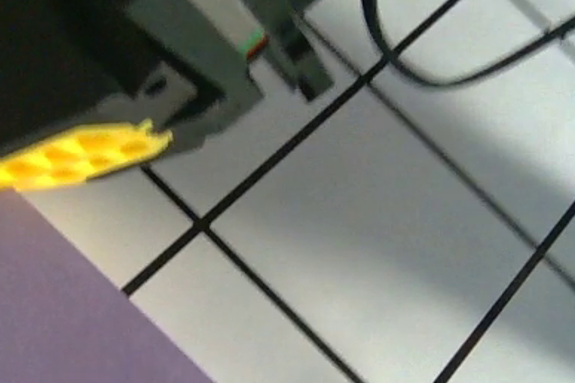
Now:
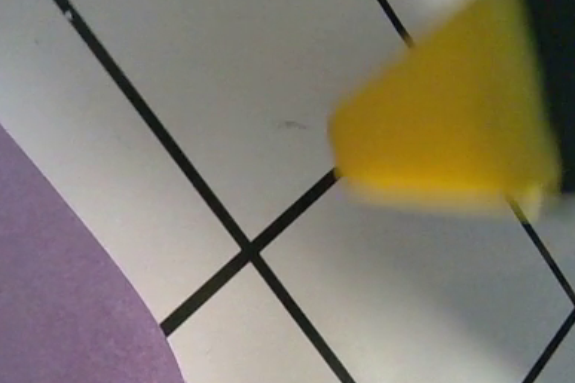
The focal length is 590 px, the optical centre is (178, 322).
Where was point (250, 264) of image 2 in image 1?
[202, 234]
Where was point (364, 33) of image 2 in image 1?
hidden
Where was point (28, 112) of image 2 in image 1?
hidden
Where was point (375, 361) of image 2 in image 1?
[326, 307]
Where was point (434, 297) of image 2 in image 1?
[381, 251]
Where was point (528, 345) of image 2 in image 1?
[485, 287]
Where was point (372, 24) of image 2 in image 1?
hidden
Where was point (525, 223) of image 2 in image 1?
[470, 184]
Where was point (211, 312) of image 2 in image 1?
[173, 274]
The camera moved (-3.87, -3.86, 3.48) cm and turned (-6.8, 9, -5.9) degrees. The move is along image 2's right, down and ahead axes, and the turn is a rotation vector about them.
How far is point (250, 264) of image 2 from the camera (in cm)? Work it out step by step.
Same point in image 1: (202, 234)
Lens distortion: small
With the camera's turn undone = (202, 234) rotated by (6.8, -9, 5.9) degrees = (121, 158)
Parallax in x = 121 - 250 = -129 px
Pixels from centre = 121 - 178 = -57 px
Depth = (focal length * move right - pixels from centre * move ahead) / parallax = (590 * (-3.87) - (-57) * 3.48) / (-129) = (-2283.3 - (-198.36)) / (-129) = -2084.94 / (-129) = 16.2 cm
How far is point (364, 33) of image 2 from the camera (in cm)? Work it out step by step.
Same point in image 1: hidden, so can't triangulate
Depth: about 19.2 cm
